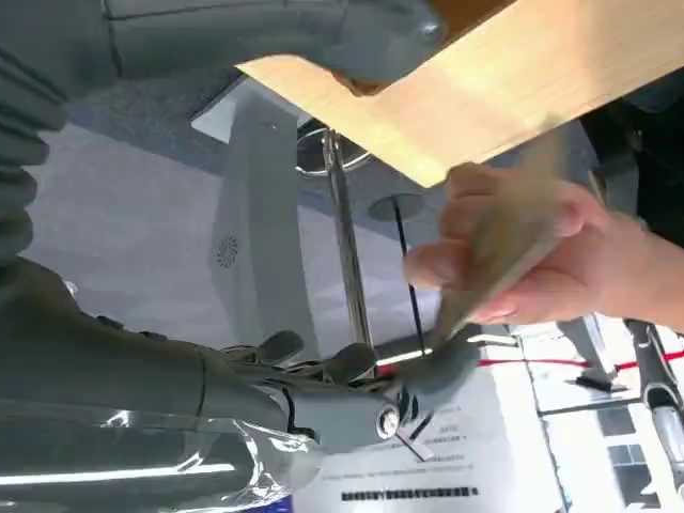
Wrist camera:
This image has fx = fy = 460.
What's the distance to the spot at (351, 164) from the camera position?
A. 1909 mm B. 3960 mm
A
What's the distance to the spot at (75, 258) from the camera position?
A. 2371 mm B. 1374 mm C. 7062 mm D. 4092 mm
A
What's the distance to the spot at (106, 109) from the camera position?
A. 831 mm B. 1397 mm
B
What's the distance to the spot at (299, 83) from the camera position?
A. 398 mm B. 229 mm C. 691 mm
A
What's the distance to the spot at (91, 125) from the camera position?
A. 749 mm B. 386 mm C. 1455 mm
C
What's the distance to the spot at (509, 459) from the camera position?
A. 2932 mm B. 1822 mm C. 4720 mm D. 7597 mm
C
